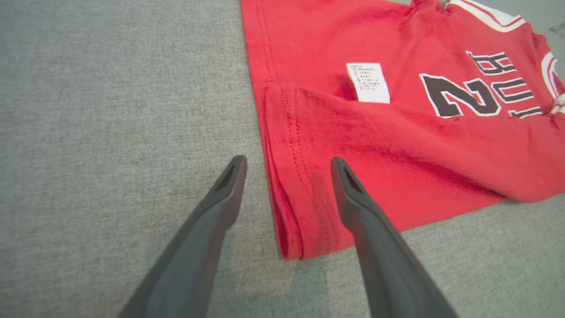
(1) what is distance of pixel <303, 136> to the camera
Report lengths in cm.
Solution: 13.0 cm.
(2) Along the viewing direction, how far away is pixel <92, 268> (cm)?
Solution: 8.7 cm.
(3) Work out how far pixel <92, 25> is from the camera's viewpoint. Report lengths in cm.
Solution: 12.8 cm.
